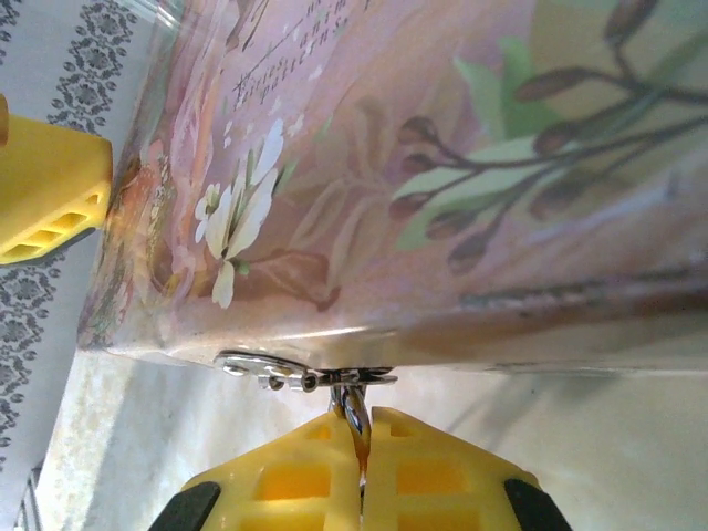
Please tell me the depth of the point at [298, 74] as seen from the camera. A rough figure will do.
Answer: I'd say 8cm.
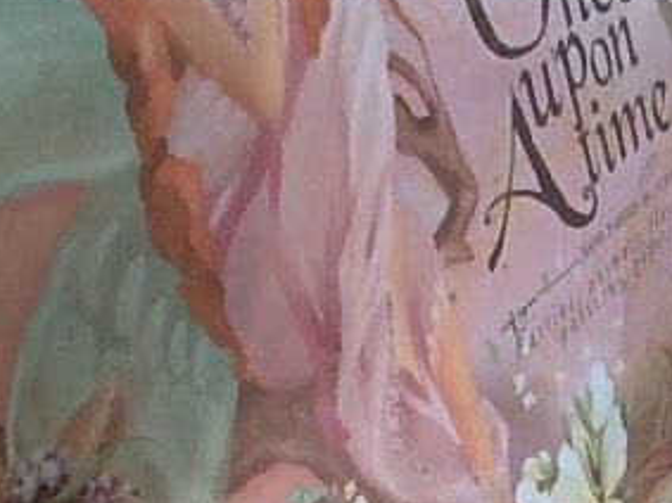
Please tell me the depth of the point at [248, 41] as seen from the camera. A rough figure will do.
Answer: I'd say 11cm.
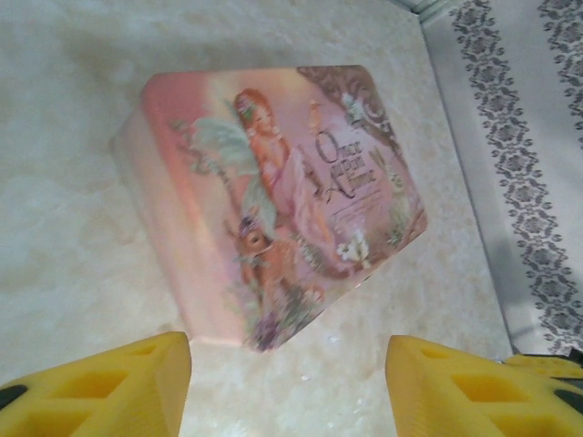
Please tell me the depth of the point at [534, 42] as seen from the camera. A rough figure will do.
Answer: I'd say 62cm.
